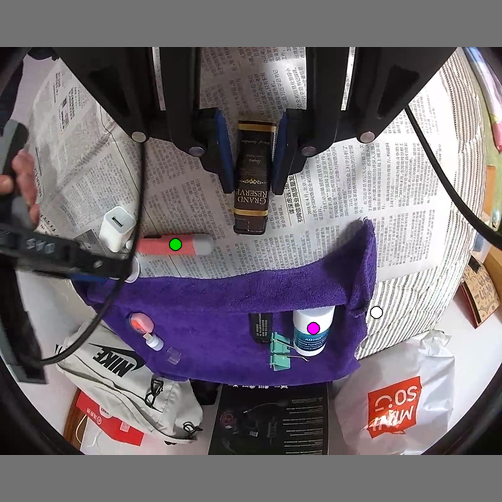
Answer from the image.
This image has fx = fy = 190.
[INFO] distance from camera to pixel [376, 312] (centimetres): 18.5
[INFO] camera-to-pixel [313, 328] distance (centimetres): 14.1
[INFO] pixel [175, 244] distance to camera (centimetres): 14.6
